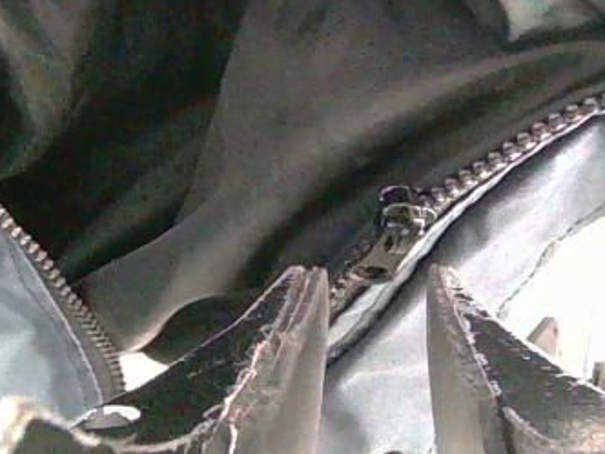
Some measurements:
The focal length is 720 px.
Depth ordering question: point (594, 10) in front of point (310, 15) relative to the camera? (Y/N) Y
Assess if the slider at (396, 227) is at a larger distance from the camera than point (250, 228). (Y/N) N
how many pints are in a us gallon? 8 pints
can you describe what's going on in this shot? a close-up shows an open grey garment or bag with a dark lining and metallic-looking zipper teeth along both edges. a shiny zipper slider sits on the right-hand edge, and two worn gripper fingers reach in from the bottom near it.
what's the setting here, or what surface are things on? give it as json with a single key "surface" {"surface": "grey fabric with a dark lining"}
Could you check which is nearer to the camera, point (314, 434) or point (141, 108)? Point (314, 434)
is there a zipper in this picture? yes, there's a zipper in view.
